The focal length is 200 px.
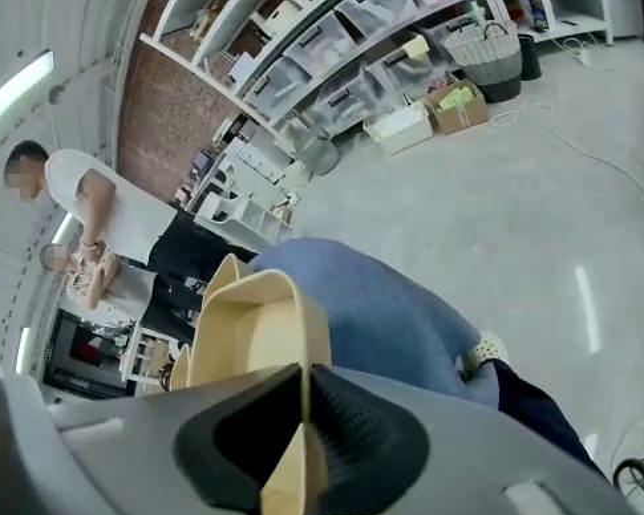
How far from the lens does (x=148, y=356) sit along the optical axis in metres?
2.128

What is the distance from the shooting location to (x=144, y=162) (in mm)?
2579

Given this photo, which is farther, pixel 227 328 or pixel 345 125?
pixel 345 125

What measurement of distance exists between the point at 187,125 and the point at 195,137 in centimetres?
19.8

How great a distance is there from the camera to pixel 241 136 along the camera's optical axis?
5.979 feet

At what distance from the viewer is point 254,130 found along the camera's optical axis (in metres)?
1.931

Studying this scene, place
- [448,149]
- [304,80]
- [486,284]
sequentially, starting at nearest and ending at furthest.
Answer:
[486,284] < [448,149] < [304,80]

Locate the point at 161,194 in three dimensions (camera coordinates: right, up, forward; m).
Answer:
(-3.174, 1.304, 3.276)

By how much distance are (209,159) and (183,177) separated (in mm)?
1055

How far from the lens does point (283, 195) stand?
6.635 feet

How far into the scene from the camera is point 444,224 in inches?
32.00

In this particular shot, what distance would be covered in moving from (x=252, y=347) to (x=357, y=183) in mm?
1353

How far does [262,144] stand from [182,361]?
87.58 inches

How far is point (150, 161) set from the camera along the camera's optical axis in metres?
2.563

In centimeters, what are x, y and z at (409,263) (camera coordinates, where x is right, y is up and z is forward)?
(38.2, -2.4, 85.0)

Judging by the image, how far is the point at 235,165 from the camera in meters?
1.960

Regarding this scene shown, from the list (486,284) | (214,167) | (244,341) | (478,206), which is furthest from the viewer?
(214,167)

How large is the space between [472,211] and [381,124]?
0.908m

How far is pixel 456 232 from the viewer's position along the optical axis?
0.761 m

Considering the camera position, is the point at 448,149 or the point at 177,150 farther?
the point at 177,150

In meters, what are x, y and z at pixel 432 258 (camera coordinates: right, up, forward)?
(0.456, 0.000, 0.789)

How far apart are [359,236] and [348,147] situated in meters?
0.965

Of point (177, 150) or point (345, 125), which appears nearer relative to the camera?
point (345, 125)
